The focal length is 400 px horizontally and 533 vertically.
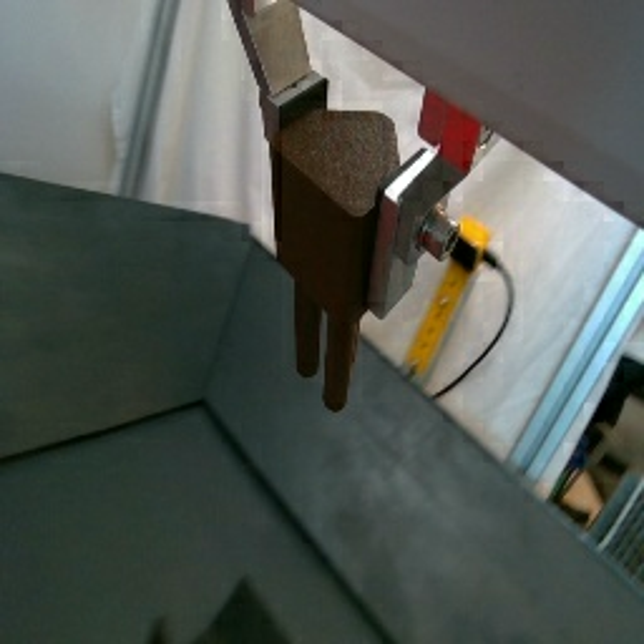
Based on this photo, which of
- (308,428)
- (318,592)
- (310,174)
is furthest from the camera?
(308,428)

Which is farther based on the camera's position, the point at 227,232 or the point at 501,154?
the point at 227,232

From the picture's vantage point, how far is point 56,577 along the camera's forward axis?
0.318m

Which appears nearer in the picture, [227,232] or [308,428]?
[308,428]

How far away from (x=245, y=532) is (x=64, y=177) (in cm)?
80.6

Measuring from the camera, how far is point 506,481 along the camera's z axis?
0.467 meters

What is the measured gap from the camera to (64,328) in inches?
16.24

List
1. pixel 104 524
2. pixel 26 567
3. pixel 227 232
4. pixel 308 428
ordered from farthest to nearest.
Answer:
pixel 227 232 > pixel 308 428 > pixel 104 524 > pixel 26 567

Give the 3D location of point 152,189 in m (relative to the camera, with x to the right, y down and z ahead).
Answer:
(-0.392, -0.245, 0.948)

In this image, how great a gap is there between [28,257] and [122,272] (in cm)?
9.7

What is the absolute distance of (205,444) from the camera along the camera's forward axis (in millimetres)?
505

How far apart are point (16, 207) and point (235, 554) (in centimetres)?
34.5

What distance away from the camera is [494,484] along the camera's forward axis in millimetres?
467

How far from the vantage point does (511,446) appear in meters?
0.550

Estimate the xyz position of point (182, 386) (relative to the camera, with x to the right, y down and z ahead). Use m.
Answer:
(-0.176, 0.061, 0.525)

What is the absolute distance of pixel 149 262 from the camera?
50.6 centimetres

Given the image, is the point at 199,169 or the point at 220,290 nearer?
the point at 220,290

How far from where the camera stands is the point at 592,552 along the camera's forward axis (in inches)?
16.82

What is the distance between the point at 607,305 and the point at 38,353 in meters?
0.644

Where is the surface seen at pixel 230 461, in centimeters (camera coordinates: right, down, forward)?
(-10.8, 13.1, 50.3)

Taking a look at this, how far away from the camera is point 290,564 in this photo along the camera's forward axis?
0.432 meters

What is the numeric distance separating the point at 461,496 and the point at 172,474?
1.106 ft

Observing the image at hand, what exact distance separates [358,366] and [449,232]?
45.1 centimetres
